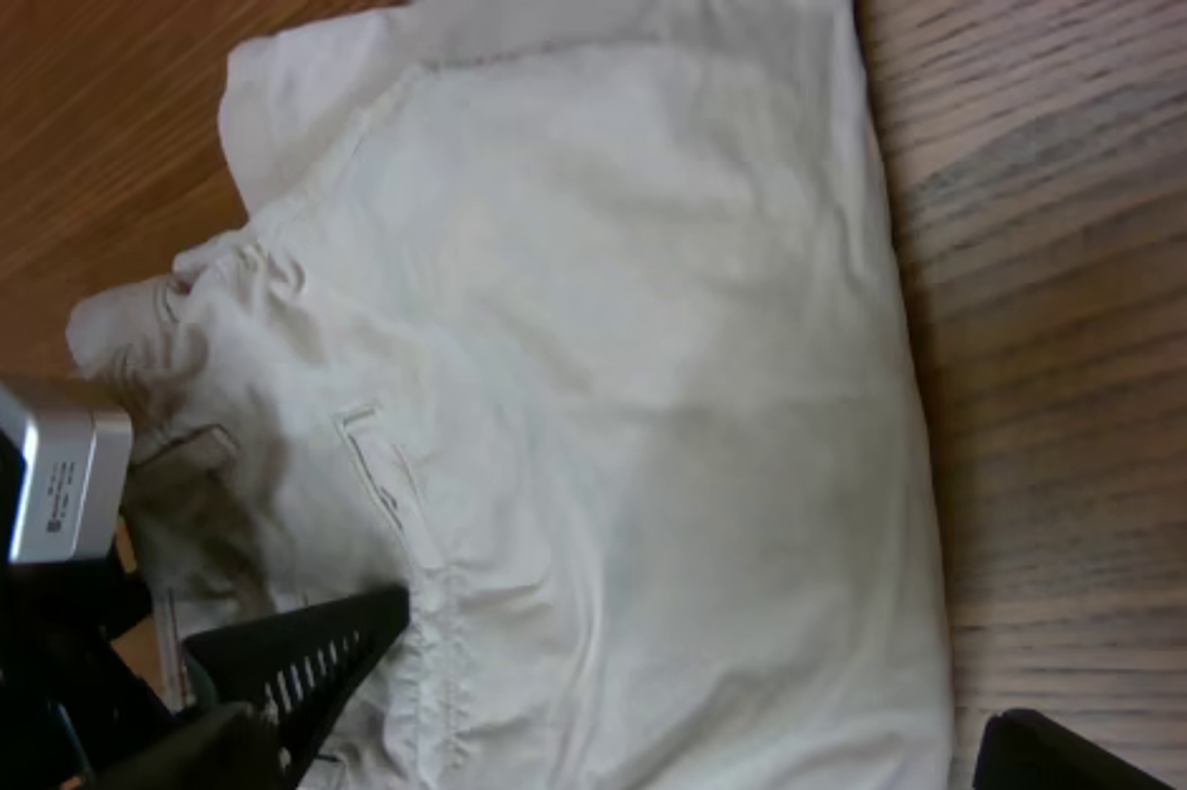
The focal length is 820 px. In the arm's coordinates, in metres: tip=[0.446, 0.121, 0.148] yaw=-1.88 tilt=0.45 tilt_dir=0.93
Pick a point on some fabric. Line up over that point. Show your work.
Fabric: at (516, 387)
Spot straight below the gripper: (841, 453)
Offset right in the picture ≈ -0.092 m
Offset up in the picture ≈ 0.011 m
Picture right, in the arm's axes = (cos(yaw), sin(yaw)) = (cos(-1.88), sin(-1.88)) = (-0.304, -0.953)
Picture up, in the arm's axes = (-sin(yaw), cos(yaw)) = (0.953, -0.304)
Move = offset right × picture right + offset up × picture up = -0.092 × (-0.304, -0.953) + 0.011 × (0.953, -0.304) = (0.038, 0.084) m
Goal = tip + move = (0.446, 0.121) + (0.038, 0.084) = (0.484, 0.205) m
Length of the move = √(0.038² + 0.084²) = 0.092 m
Lined up before moving (within 0.02 m)? 0.092 ≥ 0.02, so no
